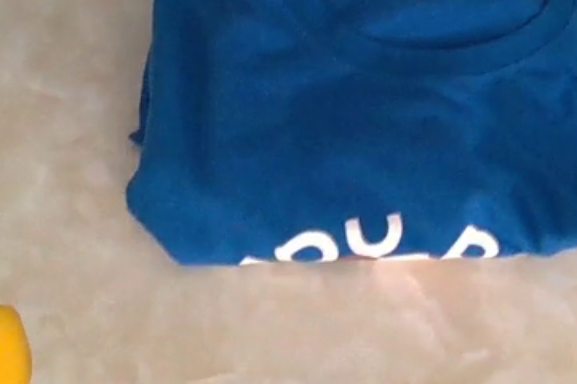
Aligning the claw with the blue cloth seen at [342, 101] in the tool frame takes 0.002 metres right and 0.060 metres down.
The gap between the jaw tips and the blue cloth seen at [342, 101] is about 0.223 metres.
